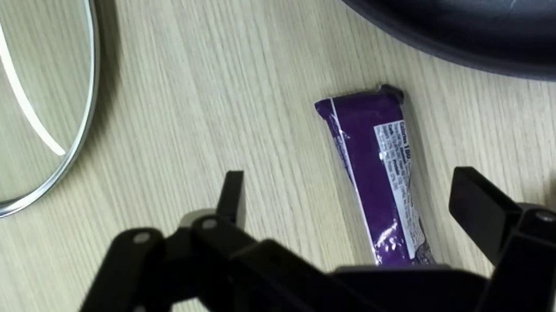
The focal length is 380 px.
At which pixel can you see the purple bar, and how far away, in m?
(378,176), 0.203 m

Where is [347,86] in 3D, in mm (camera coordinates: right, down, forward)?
(40, -40, 221)

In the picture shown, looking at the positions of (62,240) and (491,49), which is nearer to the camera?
(491,49)

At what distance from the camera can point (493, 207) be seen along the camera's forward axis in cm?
12.9

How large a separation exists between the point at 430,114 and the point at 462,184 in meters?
0.073

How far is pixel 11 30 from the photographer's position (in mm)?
264

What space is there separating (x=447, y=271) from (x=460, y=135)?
0.447ft

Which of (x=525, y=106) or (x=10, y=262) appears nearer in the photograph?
(x=525, y=106)

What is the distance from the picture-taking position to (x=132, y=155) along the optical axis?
264mm

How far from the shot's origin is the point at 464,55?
0.156m

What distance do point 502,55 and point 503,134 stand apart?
0.057 metres

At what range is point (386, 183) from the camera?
202mm

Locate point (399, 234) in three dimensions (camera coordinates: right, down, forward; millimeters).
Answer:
(64, 42, 205)

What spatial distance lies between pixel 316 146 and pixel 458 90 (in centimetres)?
8.4

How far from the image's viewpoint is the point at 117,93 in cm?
25.6

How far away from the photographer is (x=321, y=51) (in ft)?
0.721

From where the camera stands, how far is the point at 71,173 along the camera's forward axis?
0.915 ft

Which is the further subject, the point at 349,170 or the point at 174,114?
the point at 174,114
